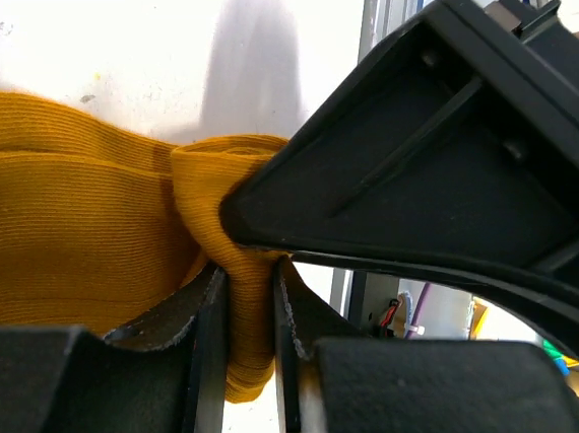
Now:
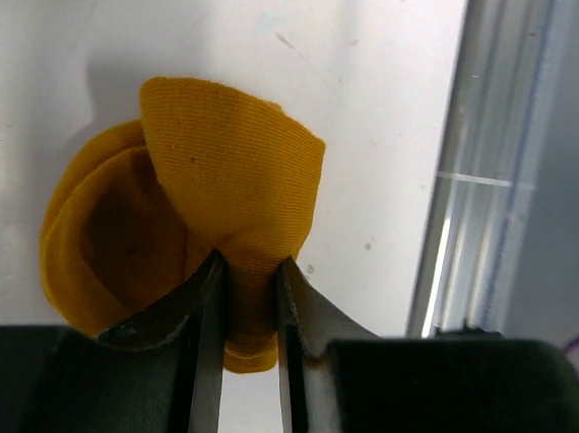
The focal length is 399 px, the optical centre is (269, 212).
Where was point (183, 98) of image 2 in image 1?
moved
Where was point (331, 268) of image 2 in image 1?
hidden
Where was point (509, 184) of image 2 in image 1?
hidden
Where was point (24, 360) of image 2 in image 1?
on the gripper
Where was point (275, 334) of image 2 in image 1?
on the gripper
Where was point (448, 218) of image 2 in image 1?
hidden
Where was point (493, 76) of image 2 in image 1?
out of view
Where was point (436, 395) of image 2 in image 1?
on the gripper
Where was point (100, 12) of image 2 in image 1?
out of view
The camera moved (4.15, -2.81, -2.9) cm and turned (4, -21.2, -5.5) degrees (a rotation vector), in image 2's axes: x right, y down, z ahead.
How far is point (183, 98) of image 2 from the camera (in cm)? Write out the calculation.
In image 1: it moved, so can't triangulate
Estimated depth ≈ 10.8 cm
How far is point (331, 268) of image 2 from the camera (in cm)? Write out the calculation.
In image 1: hidden, so can't triangulate
Estimated depth ≈ 20.6 cm
